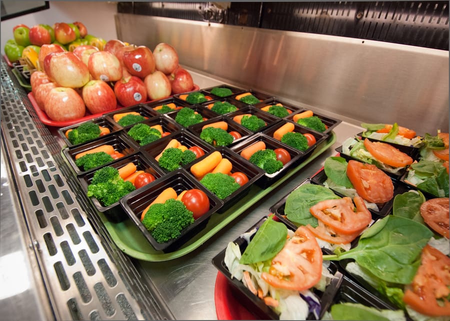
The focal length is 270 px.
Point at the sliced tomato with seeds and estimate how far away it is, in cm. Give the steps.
Position in the image: (296, 263)
Endpoints: (279, 288), (314, 237)
Size in the image = sqrt((314 - 279)**2 + (288 - 237)**2) = 62 px
Real size ~ 6.0 cm
Depth = focal length * real size / size in the image = 270 * 6.0 / 62 = 26.1 cm
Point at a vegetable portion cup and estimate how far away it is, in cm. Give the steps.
Position in the image: (153, 192)
Endpoints: (123, 209), (222, 204)
Size in the image = sqrt((222 - 123)**2 + (209 - 204)**2) = 99 px
Real size ~ 12.9 cm
Depth = focal length * real size / size in the image = 270 * 12.9 / 99 = 35.2 cm
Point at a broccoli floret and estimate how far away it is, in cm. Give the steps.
Position in the image: (108, 186)
Endpoints: (88, 185), (135, 188)
Size in the image = sqrt((135 - 88)**2 + (188 - 185)**2) = 47 px
Real size ~ 6.2 cm
Depth = focal length * real size / size in the image = 270 * 6.2 / 47 = 35.6 cm
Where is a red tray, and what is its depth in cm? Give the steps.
Position in the image: (73, 121)
Endpoints: (38, 115), (199, 88)
Size in the image = sqrt((199 - 38)**2 + (115 - 88)**2) = 163 px
Real size ~ 33.0 cm
Depth = focal length * real size / size in the image = 270 * 33.0 / 163 = 54.7 cm
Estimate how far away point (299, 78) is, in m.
0.649
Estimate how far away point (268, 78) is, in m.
0.711
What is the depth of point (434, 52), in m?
0.464
